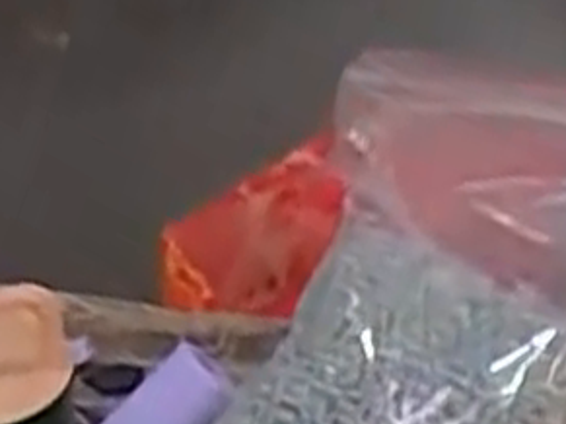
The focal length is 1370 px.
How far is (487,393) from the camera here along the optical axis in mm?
448

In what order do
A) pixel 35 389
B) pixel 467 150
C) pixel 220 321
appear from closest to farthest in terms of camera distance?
pixel 35 389, pixel 467 150, pixel 220 321

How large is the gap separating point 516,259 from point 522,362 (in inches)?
2.28

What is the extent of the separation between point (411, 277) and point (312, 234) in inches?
15.14

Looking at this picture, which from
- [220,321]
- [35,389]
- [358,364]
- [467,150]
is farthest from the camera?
[220,321]

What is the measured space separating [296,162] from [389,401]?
0.395 metres

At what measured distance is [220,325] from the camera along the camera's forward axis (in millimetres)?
571

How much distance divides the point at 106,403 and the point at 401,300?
0.135 m

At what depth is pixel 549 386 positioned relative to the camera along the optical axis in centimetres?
45.0

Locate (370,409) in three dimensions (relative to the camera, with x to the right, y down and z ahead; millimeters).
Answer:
(29, 65, 451)

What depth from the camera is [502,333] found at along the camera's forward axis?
18.04 inches

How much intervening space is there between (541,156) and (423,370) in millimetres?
99

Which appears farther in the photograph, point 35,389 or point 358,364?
point 358,364

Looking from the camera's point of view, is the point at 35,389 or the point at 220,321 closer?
the point at 35,389

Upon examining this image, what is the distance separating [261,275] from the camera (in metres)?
0.875

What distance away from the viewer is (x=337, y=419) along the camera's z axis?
453mm

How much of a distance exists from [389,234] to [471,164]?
1.62 inches

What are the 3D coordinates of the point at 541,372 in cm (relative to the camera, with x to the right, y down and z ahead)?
(8.4, 5.2, 45.1)

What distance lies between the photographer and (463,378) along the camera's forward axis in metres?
0.446

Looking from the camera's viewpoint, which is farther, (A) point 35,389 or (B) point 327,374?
(B) point 327,374

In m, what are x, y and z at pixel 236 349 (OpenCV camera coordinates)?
(-0.019, 0.056, 0.559)

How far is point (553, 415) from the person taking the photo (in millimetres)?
447

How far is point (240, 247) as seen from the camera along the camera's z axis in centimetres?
87.1
